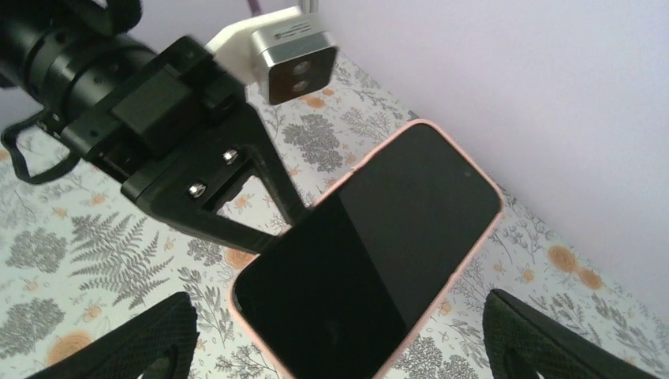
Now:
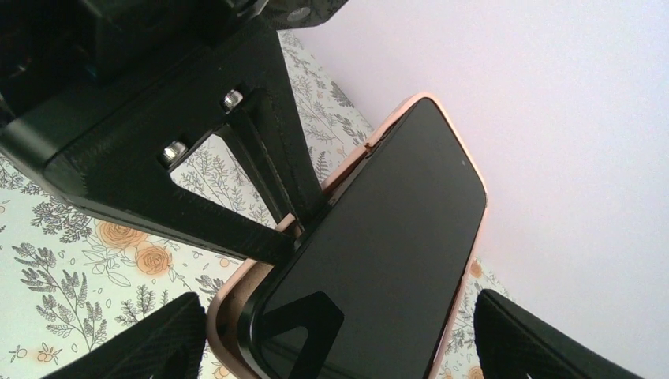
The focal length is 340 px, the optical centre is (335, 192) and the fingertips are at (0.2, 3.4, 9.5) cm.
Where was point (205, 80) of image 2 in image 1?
[211, 147]
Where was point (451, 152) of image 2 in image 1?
[451, 166]
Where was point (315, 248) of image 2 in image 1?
[294, 243]
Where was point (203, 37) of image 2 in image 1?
[208, 125]
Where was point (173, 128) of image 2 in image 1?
[192, 176]
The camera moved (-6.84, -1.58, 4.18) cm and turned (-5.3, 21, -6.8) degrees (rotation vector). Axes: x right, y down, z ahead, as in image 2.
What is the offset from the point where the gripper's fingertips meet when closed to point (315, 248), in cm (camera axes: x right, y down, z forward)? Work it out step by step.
Match in image 1: (294, 243)
Lens distortion: small
Without the rotation = (294, 243) rotated by (5.3, -21, 6.8) degrees = (152, 201)
Shift in x = 152 - 315 = -163 px
Pixels from centre = 152 - 335 = -183 px
Depth = (focal length * move right - pixels from centre * move ahead) / shift = (340 * (-6.84) - (-183) * 4.18) / (-163) = (-2325.6 - (-764.94)) / (-163) = -1560.66 / (-163) = 9.6 cm
Right of the camera = (x - centre x) * depth / focal length = (315 - 335) * 9.6 / 340 = -0.6 cm
Down from the camera = (y - centre y) * depth / focal length = (248 - 192) * 9.6 / 340 = 1.6 cm
Offset = (right, down, depth) - fingertips = (-0.6, 1.6, 9.6) - (0.2, 3.4, 9.5) = (-0.8, -1.8, 0.1) cm
Would the fingertips close on that exact spot? maybe
